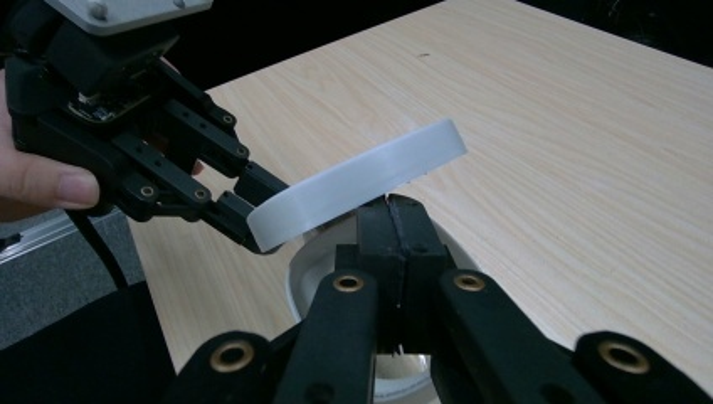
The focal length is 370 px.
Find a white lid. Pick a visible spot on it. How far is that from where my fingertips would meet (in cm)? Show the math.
Where the fingertips would meet: pixel (384, 223), depth ≈ 11.2 cm
White lid: pixel (357, 184), depth ≈ 10.3 cm
Forward = object depth - fingertip depth = 10.3 - 11.2 = -0.9 cm
Right of the fingertips ≈ -0.8 cm
Down from the fingertips ≈ -1.1 cm
Straight-line distance = sqrt(forward^2 + right^2 + down^2) = sqrt((-0.9)^2 + (-0.8)^2 + (-1.1)^2) = 1.6 cm
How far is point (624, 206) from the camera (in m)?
0.29
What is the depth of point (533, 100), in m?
0.39
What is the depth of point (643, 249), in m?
0.26
